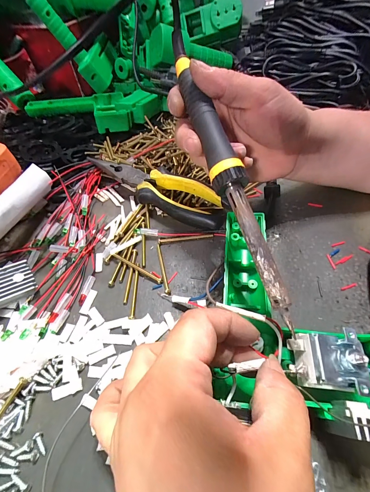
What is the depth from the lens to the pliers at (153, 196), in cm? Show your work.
Edges: (87, 158), (225, 217)
True span across the line of sight ~ 17.0 cm
Span in pixels = sqrt((225 - 87)**2 + (217 - 158)**2) = 150 px
Focal length ~ 240 px
Depth = focal length * true span / span in pixels = 240 * 17.0 / 150 = 27.2 cm
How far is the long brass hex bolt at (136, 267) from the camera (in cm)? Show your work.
Edges: (111, 254), (161, 283)
True span across the line of sight ~ 5.5 cm
Span in pixels = sqrt((161 - 111)**2 + (283 - 254)**2) = 58 px
Depth = focal length * true span / span in pixels = 240 * 5.5 / 58 = 22.8 cm
